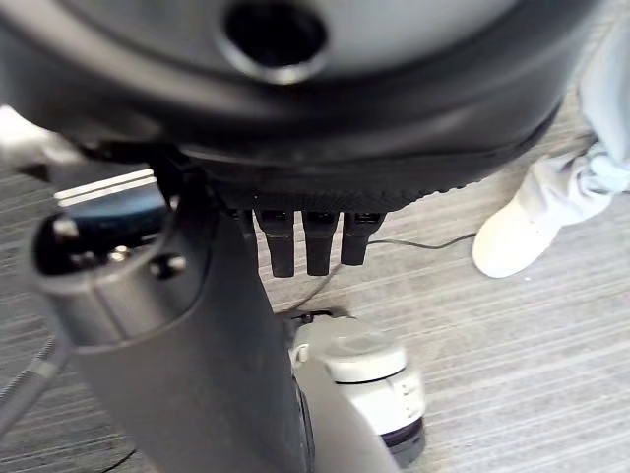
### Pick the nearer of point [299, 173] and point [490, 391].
point [299, 173]

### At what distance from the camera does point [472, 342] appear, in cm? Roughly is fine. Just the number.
59

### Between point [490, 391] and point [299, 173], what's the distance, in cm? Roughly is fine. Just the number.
69

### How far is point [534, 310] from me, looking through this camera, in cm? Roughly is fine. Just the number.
58

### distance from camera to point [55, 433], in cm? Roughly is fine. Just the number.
64

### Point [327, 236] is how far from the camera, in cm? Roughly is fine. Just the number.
14

